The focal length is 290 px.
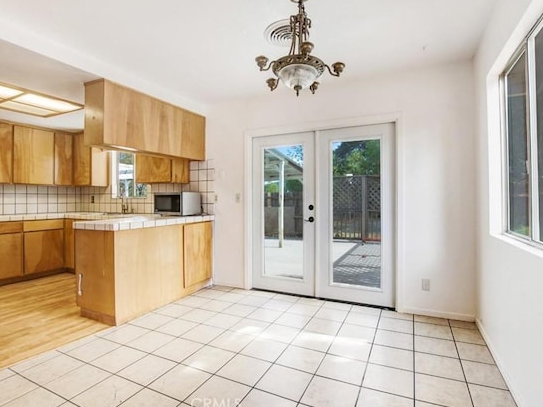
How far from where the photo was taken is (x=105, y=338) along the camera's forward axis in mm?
2343

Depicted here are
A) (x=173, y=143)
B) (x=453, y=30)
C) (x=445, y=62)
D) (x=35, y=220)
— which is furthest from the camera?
(x=35, y=220)

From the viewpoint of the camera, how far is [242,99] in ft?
11.8

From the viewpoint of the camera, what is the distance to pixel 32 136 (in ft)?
14.0

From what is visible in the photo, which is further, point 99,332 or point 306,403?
point 99,332

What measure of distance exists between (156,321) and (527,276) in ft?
8.87

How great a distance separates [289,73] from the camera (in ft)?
5.36

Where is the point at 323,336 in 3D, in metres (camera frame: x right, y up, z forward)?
(0.41, -1.06, 2.32)

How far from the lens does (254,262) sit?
11.8 ft

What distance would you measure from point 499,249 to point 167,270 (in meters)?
2.88

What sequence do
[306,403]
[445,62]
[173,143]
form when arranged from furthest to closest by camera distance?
[173,143], [445,62], [306,403]

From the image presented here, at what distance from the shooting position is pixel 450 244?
8.56 ft

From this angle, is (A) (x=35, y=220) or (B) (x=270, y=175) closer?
(B) (x=270, y=175)

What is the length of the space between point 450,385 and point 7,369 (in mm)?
2737

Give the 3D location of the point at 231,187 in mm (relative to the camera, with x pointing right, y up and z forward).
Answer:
(-497, 201, 3653)

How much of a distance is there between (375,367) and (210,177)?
2784mm

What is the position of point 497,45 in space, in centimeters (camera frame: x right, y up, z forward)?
(144, 101, 182)

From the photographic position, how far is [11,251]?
3.86 meters

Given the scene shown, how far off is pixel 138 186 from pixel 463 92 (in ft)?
14.2

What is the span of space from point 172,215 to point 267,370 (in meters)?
2.34

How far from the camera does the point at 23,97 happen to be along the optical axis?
10.2ft

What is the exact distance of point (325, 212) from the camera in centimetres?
314

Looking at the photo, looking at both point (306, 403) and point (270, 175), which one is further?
point (270, 175)
